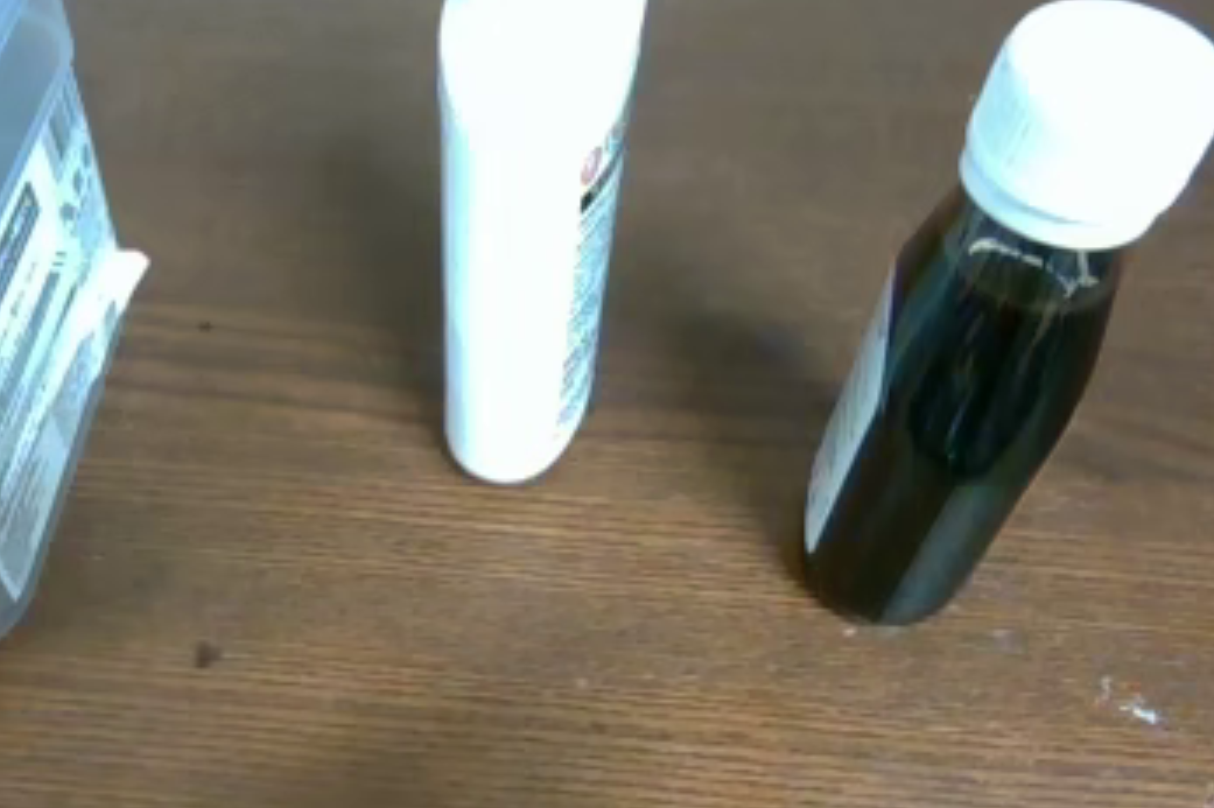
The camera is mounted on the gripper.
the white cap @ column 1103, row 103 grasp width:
30 millimetres
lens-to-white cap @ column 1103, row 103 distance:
149 millimetres
